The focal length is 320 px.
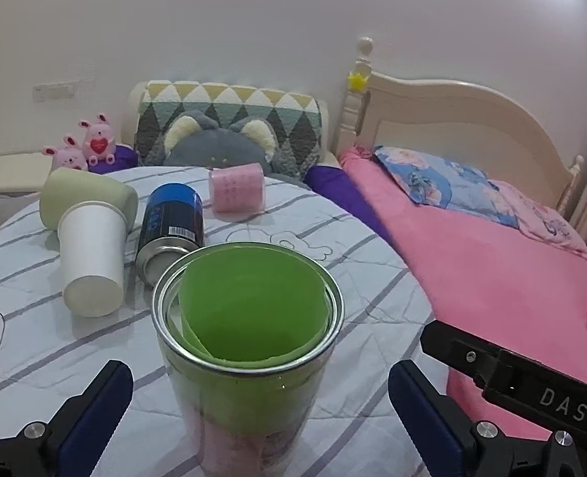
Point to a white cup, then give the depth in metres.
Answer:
(93, 263), 0.206 metres

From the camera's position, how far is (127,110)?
984mm

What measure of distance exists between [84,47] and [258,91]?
2.552 feet

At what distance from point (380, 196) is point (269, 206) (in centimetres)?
64.1

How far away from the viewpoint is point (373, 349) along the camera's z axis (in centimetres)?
26.0

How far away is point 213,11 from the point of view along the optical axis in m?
0.96

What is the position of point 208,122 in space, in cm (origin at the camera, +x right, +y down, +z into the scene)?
(-26.5, -37.8, 95.0)

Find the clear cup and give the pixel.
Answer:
(247, 345)

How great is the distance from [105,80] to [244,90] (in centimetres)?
59.4

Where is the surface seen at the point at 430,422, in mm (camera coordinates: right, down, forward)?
(42, 52, 76)

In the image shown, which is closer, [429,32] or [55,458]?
[55,458]

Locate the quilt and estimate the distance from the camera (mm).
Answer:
(343, 253), 384 mm

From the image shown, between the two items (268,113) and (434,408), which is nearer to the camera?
(434,408)

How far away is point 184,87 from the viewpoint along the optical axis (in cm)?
103.6

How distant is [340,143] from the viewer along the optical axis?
128.2 cm

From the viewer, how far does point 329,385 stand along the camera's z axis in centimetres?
22.0

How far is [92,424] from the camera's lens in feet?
0.21

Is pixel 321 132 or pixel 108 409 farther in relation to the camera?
pixel 321 132

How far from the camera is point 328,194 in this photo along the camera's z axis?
0.93 metres

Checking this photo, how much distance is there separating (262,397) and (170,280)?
0.05 metres
